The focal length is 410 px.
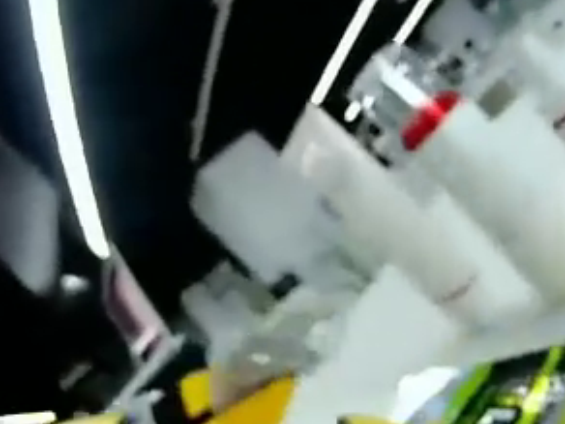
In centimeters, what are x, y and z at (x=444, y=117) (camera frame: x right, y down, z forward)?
(8.3, -4.9, 19.6)

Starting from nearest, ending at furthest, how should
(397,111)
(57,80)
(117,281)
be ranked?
(397,111), (117,281), (57,80)

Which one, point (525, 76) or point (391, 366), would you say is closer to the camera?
point (525, 76)

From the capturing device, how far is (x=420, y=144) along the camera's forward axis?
8.11 inches

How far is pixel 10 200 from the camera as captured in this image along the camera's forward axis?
2.678 ft

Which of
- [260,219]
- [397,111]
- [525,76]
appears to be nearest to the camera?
[525,76]

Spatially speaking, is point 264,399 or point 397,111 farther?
point 397,111

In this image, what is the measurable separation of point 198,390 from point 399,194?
0.169 meters

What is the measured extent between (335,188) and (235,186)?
459.0 centimetres

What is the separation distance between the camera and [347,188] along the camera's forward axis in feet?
0.886

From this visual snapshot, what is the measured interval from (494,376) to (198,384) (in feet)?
0.498

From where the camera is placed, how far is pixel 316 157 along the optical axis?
0.906 feet

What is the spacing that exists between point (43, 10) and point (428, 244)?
7.070ft

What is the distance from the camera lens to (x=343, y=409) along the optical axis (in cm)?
33.6

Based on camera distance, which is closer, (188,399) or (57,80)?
(188,399)

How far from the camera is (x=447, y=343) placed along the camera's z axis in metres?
0.276

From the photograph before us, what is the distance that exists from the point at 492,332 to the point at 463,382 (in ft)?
0.143

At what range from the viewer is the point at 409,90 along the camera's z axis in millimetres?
204

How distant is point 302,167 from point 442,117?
11.8 cm

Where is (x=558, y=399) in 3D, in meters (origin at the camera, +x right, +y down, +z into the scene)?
(0.114, 0.071, 0.125)

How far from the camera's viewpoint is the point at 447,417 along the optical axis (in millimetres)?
189

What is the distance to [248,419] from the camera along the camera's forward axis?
15.6cm

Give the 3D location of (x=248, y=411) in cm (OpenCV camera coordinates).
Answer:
(-1.3, 8.3, 15.7)
